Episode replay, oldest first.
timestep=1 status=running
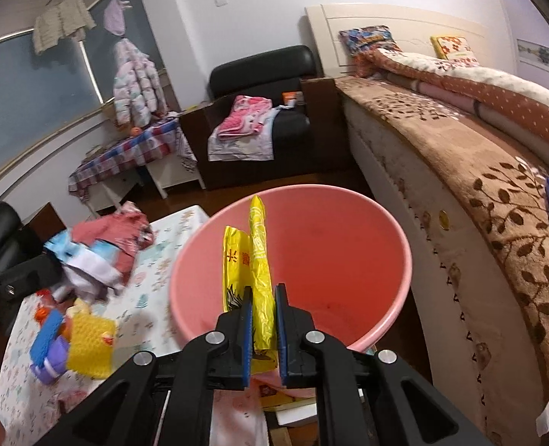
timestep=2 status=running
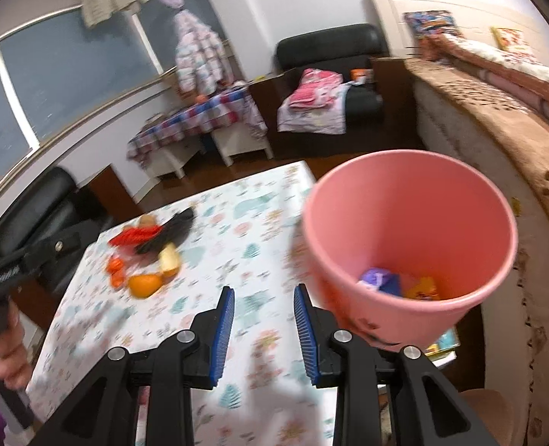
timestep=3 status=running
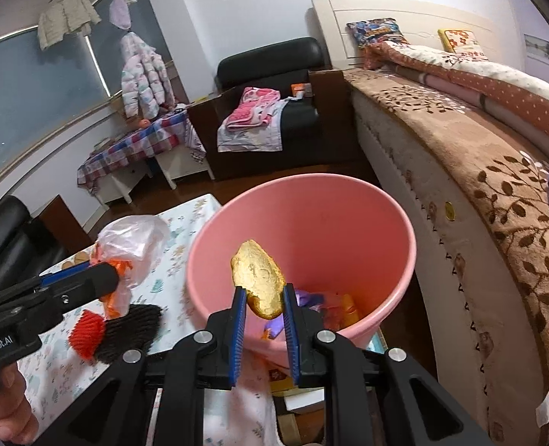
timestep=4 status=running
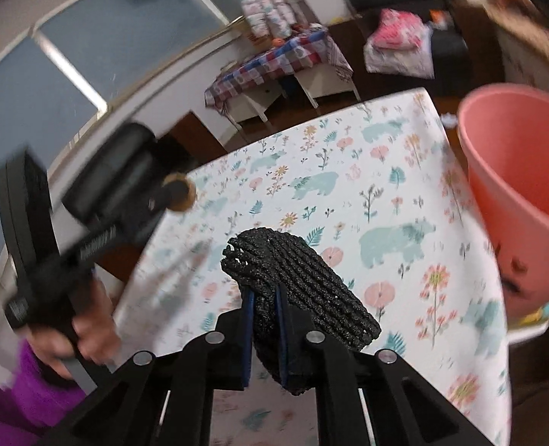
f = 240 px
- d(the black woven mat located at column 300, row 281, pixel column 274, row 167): 24.4 cm
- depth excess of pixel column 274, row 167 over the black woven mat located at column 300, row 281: 21.6 cm
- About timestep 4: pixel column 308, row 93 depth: 149.0 cm
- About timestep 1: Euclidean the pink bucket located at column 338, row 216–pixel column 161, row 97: 182.0 cm
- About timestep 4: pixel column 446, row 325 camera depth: 10.8 cm
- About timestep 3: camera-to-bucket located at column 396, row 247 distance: 20.9 cm
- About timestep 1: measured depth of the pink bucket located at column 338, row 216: 27.3 cm
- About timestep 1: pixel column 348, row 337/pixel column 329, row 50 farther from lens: pixel column 329, row 50
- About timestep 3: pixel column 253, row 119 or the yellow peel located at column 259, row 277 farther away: pixel column 253, row 119
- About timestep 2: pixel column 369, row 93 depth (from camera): 106.3 cm
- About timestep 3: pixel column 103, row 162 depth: 148.5 cm
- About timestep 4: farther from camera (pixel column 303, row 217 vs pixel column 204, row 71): pixel column 204, row 71
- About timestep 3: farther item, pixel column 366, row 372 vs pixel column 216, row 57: pixel column 216, row 57
